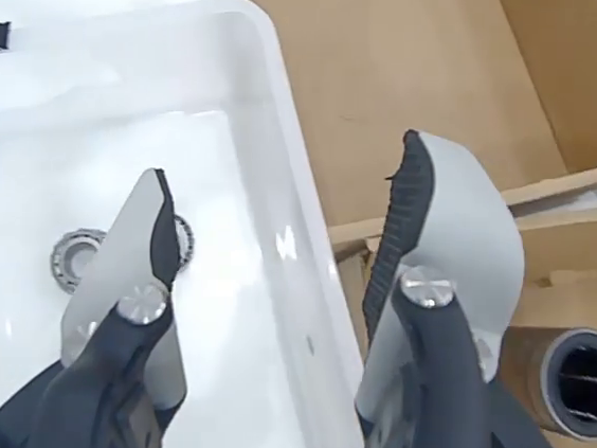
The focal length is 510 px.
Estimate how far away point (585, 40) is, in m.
0.303
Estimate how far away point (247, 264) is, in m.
0.295
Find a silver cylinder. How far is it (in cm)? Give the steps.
Position in the image: (570, 375)
Endpoints: (565, 434), (568, 328)
Apparent span = sqrt((568 - 565)^2 + (434 - 328)^2) = 106 px
Physical span: about 4.7 cm
Distance = focal length * physical span / apparent span = 510 * 4.7 / 106 = 22.6 cm
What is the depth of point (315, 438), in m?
0.269
